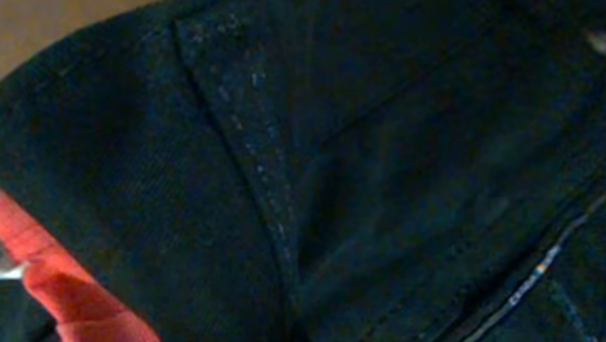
- lens-to-point x=314, y=148 distance: 8 inches
- lens-to-point x=332, y=273 distance: 8 inches
- lens-to-point x=284, y=15 distance: 9 inches
